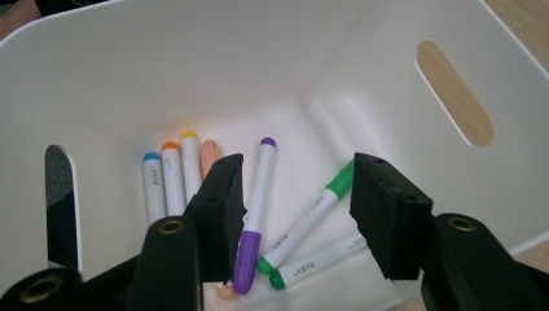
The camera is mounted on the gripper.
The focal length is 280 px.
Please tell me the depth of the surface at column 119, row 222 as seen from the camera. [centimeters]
about 20.8 centimeters
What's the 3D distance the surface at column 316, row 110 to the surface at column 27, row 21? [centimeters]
about 27.1 centimeters
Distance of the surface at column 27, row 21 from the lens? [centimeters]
about 24.4 centimeters
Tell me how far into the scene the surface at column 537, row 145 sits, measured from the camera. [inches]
about 5.6 inches
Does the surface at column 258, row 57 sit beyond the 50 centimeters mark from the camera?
no
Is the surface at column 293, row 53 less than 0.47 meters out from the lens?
yes
